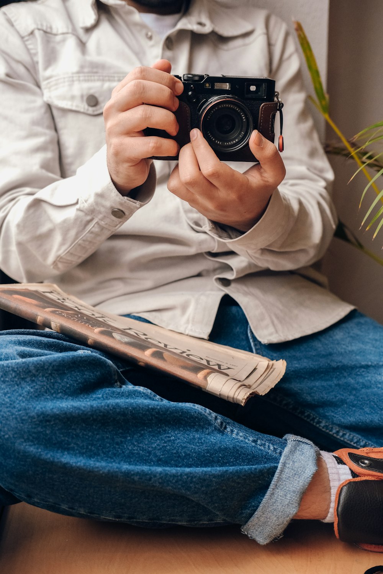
- Need depth of the shirt cuff located at (108, 194) from the camera.
A) 50.2 cm
B) 33.8 cm
C) 74.5 cm
D) 110.6 cm
- C
- what depth is the rolled jeans cuff located at (283, 491) at
A) 240.3 cm
B) 65.7 cm
C) 125.7 cm
D) 459.4 cm
- B
- From the shirt cuff located at (108, 194), how far is the black camera located at (225, 112)?
A) 20.2 cm
B) 13.9 cm
- B
